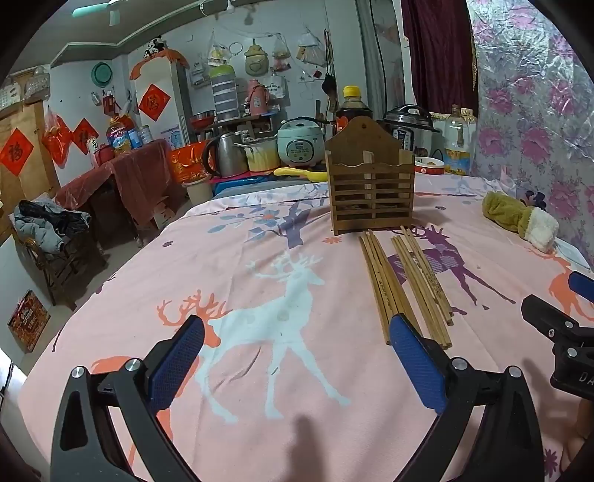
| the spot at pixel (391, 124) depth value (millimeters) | 841 |
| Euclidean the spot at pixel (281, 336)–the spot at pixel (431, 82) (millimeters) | 1239 |
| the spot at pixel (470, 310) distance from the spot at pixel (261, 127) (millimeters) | 2235 |
